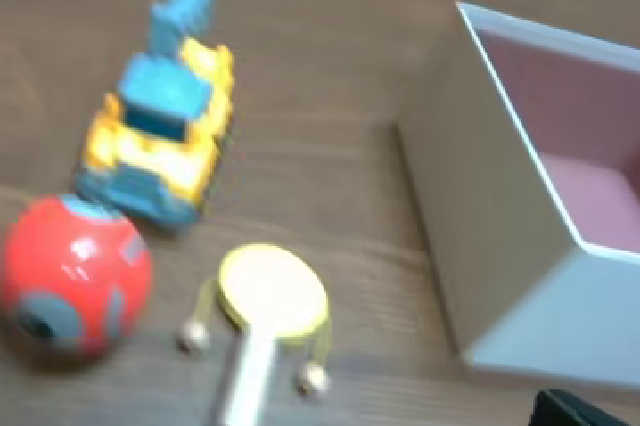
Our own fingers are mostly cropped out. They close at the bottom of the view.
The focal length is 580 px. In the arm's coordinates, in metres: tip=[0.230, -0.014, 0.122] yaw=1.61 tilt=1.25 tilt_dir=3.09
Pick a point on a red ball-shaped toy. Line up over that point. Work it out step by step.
Red ball-shaped toy: at (77, 257)
Going straight down, the gripper lands: below the image
Error right in the image ≈ -0.041 m
Error up in the image ≈ 0.085 m
Image right, in the arm's axes = (cos(yaw), sin(yaw)) = (cos(1.61), sin(1.61)) = (-0.039, 0.999)
Image up, in the arm's axes = (-sin(yaw), cos(yaw)) = (-0.999, -0.039)
Move = error right · image right + error up · image up = -0.041 · (-0.039, 0.999) + 0.085 · (-0.999, -0.039) = (-0.083, -0.044) m
Target = tip + move = (0.230, -0.014) + (-0.083, -0.044) = (0.147, -0.058) m
Distance to move = √((-0.083)² + (-0.044)²) = 0.094 m
Already lined up (within 0.02 m)? 0.094 ≥ 0.02, so no
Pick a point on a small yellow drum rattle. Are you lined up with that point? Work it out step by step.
Small yellow drum rattle: at (268, 291)
Going straight down, the gripper lands: below the image
Error right in the image ≈ 0.042 m
Error up in the image ≈ 0.117 m
Image right, in the arm's axes = (cos(yaw), sin(yaw)) = (cos(1.61), sin(1.61)) = (-0.039, 0.999)
Image up, in the arm's axes = (-sin(yaw), cos(yaw)) = (-0.999, -0.039)
Move = error right · image right + error up · image up = 0.042 · (-0.039, 0.999) + 0.117 · (-0.999, -0.039) = (-0.119, 0.037) m
Target = tip + move = (0.230, -0.014) + (-0.119, 0.037) = (0.111, 0.023) m
Distance to move = √((-0.119)² + 0.037²) = 0.125 m
Lined up (within 0.02 m)? 0.125 ≥ 0.02, so no
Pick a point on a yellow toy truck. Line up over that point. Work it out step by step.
Yellow toy truck: at (161, 123)
Going straight down, the gripper lands: below the image
Error right in the image ≈ -0.021 m
Error up in the image ≈ 0.165 m
Image right, in the arm's axes = (cos(yaw), sin(yaw)) = (cos(1.61), sin(1.61)) = (-0.039, 0.999)
Image up, in the arm's axes = (-sin(yaw), cos(yaw)) = (-0.999, -0.039)
Move = error right · image right + error up · image up = -0.021 · (-0.039, 0.999) + 0.165 · (-0.999, -0.039) = (-0.164, -0.027) m
Target = tip + move = (0.230, -0.014) + (-0.164, -0.027) = (0.066, -0.041) m
Distance to move = √((-0.164)² + (-0.027)²) = 0.166 m
Already lined up (within 0.02 m)? 0.166 ≥ 0.02, so no
